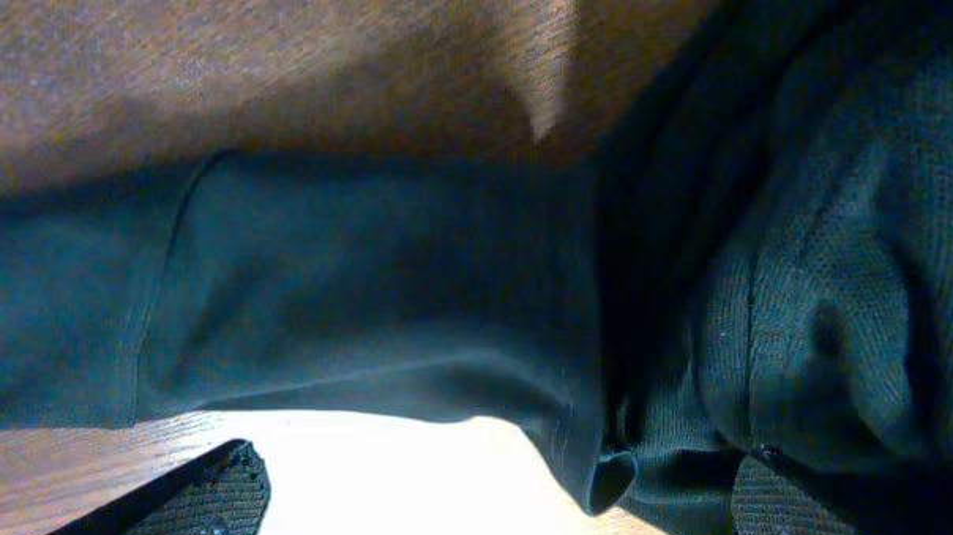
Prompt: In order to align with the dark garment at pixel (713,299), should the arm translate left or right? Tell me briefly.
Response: Right, no doubt.

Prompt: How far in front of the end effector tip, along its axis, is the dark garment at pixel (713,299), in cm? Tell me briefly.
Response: Around 1.3 centimeters to go.

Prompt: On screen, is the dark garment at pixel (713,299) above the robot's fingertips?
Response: Yes.

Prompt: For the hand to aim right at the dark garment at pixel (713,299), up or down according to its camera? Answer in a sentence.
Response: Move up in the image.

